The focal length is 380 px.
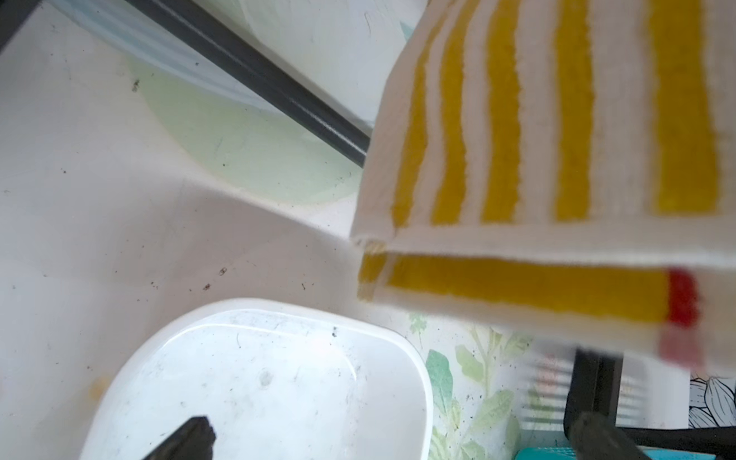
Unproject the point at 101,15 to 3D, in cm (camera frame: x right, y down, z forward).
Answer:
(-13.5, -10.3, 20.3)

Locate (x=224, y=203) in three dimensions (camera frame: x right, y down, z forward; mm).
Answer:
(-83, -15, 230)

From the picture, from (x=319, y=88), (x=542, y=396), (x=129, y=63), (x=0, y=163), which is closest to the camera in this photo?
(x=0, y=163)

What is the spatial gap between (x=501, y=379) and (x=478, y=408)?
0.124 feet

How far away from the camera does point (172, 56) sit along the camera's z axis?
0.219 meters

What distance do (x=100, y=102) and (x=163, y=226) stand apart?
65 millimetres

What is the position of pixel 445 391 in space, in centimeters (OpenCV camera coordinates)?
(6.7, 12.9, 31.7)

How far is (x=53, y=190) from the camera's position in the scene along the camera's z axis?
0.627ft

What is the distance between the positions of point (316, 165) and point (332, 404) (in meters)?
0.152

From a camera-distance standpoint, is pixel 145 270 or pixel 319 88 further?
pixel 319 88

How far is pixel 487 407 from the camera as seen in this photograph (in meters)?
0.344

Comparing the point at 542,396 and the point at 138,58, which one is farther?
the point at 542,396

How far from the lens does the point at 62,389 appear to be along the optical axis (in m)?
0.188

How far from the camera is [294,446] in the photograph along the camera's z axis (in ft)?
0.797

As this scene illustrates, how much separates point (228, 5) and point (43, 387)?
211 millimetres

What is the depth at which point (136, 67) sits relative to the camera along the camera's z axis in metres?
0.210

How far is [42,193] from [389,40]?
0.779 ft

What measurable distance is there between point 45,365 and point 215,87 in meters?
0.155

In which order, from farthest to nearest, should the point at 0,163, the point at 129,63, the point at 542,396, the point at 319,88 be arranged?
the point at 542,396
the point at 319,88
the point at 129,63
the point at 0,163

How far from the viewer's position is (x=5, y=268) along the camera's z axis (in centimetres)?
18.1

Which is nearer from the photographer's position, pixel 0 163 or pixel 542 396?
pixel 0 163

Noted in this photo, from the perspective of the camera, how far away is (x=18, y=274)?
18.3 centimetres

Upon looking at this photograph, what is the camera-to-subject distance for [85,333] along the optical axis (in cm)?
19.3
